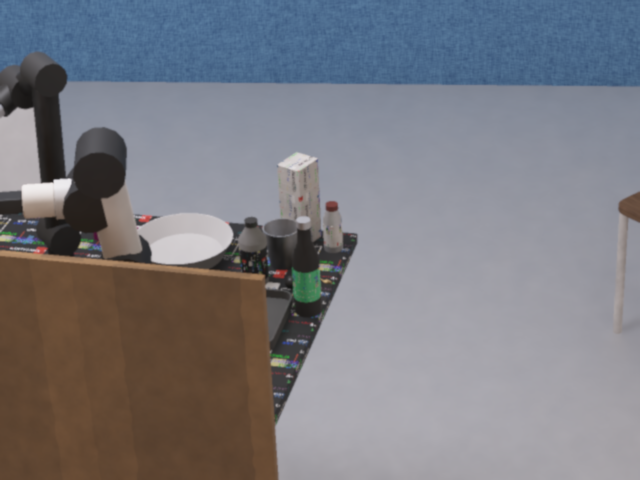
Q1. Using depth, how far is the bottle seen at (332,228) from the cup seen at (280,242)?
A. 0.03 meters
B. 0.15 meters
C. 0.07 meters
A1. B.

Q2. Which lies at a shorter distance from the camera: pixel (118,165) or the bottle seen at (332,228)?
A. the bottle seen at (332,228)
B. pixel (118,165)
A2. B.

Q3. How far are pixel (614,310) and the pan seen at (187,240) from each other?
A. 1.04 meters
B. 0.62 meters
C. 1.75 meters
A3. C.

